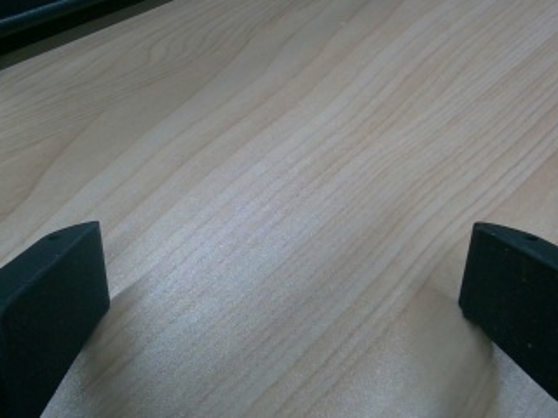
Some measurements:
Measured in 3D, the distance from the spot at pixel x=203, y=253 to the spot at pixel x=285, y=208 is three centimetres.
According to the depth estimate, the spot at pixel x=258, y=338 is nine centimetres from the camera.
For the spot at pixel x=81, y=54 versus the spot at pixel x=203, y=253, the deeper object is the spot at pixel x=81, y=54.
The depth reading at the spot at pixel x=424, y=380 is nine centimetres.
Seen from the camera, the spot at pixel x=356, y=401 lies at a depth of eight centimetres.
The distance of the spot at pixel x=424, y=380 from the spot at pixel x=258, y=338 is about four centimetres.
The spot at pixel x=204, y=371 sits eight centimetres from the camera.
